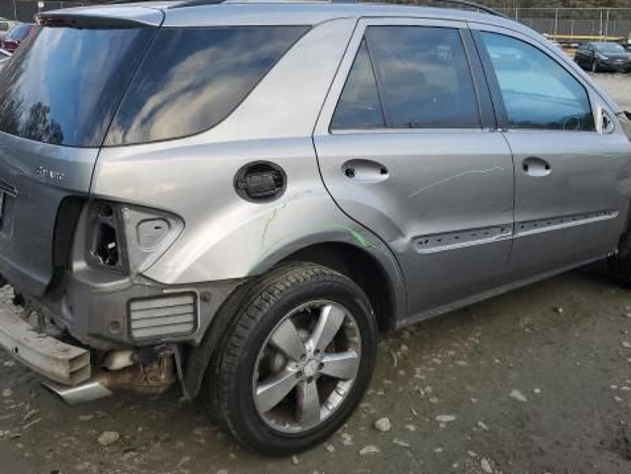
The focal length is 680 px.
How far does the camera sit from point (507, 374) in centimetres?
349

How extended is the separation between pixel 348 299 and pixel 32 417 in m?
1.53

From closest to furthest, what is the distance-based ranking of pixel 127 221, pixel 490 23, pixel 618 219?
pixel 127 221
pixel 490 23
pixel 618 219

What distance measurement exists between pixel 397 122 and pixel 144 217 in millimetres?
1212

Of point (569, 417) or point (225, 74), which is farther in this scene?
point (569, 417)

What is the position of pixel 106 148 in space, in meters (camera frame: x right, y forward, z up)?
(-0.70, 2.31, 0.30)

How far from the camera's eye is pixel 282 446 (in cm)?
274

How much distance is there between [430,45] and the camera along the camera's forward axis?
10.4 ft

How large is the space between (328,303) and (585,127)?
6.80ft

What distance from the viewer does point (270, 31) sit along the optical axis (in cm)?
267

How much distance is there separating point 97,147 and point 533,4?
70423 millimetres

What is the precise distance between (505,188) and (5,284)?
2.36 m

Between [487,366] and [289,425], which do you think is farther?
[487,366]

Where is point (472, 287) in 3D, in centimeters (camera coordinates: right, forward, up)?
(79, 340, -26)

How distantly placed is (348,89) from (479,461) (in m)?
1.63

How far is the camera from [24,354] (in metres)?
2.48

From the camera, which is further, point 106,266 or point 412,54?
point 412,54

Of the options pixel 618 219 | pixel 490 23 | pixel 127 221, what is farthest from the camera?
pixel 618 219

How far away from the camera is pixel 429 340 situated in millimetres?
3824

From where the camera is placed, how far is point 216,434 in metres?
2.98

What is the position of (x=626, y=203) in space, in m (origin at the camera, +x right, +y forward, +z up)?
(1.91, 4.11, 0.21)

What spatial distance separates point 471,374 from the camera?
3.49 m

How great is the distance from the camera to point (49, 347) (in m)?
2.40
